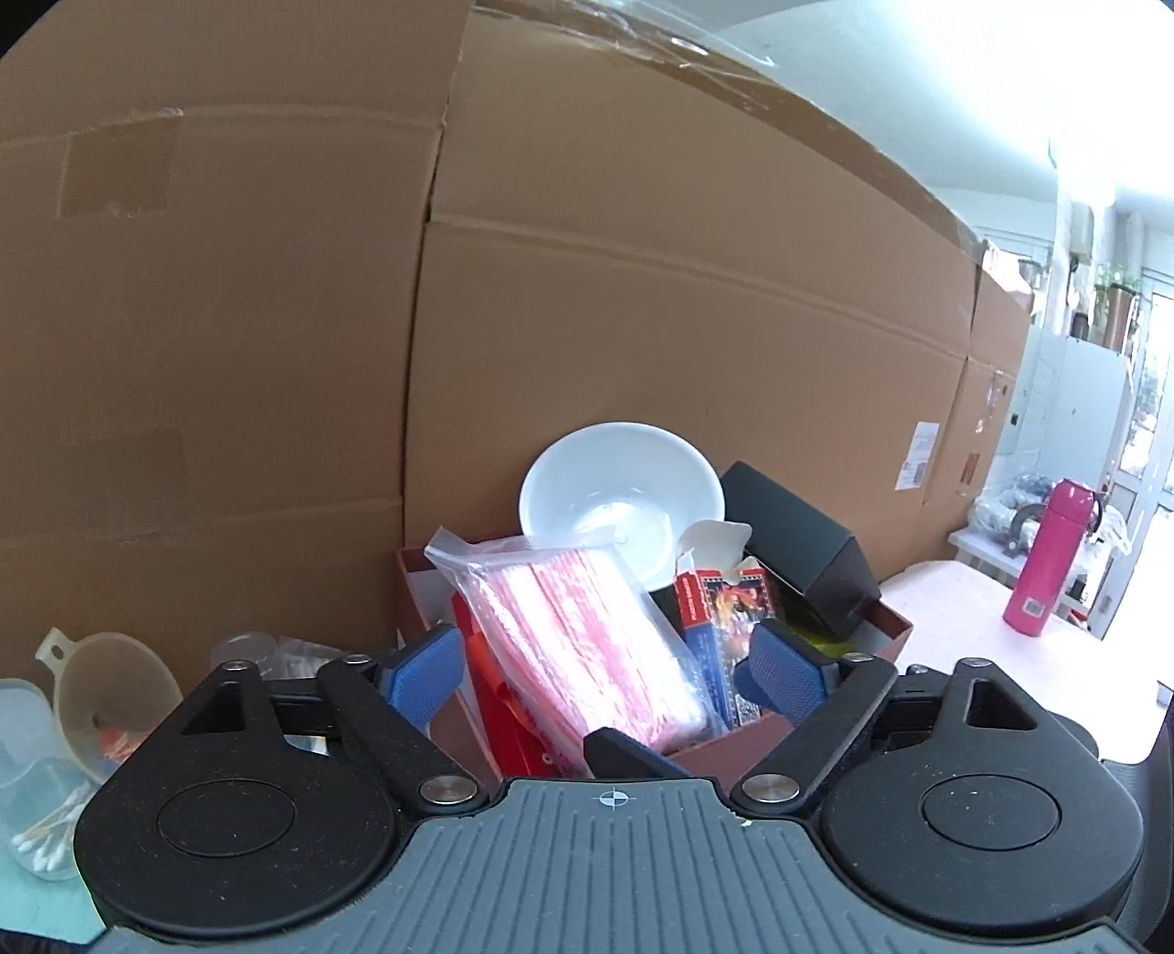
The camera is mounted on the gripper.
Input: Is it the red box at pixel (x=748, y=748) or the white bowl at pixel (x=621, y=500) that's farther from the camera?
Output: The white bowl
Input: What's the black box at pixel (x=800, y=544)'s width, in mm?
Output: 45 mm
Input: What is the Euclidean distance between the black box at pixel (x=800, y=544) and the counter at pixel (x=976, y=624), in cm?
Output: 44.0 cm
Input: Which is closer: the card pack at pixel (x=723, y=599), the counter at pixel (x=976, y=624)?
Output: The card pack
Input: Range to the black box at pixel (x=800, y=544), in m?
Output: 0.292 m
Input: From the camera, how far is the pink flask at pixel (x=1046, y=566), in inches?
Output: 19.8 in
